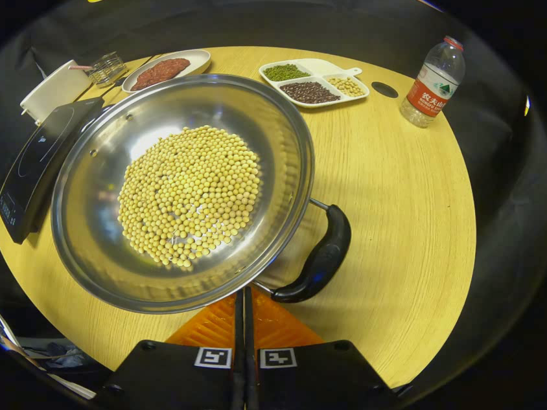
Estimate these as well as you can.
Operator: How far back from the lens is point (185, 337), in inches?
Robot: 3.0
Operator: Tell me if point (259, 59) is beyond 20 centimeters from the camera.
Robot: Yes
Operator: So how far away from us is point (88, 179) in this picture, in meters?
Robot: 0.173
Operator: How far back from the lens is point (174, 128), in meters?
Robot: 0.217
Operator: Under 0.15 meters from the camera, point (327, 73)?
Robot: No
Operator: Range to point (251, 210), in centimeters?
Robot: 18.3
